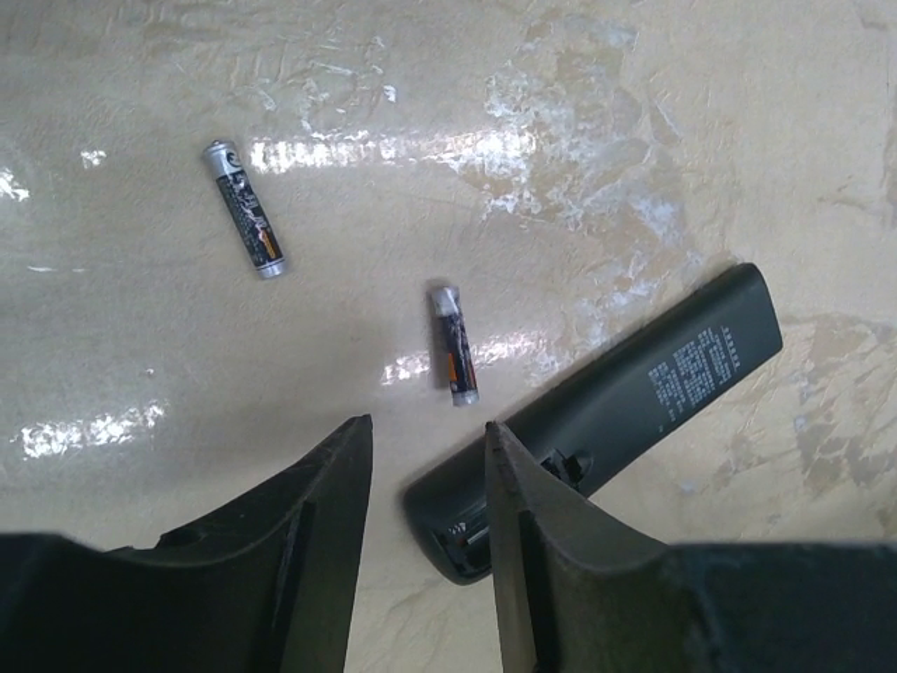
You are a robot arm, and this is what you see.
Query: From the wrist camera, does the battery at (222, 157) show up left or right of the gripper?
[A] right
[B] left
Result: B
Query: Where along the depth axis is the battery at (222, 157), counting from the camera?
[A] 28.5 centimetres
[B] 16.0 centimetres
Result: B
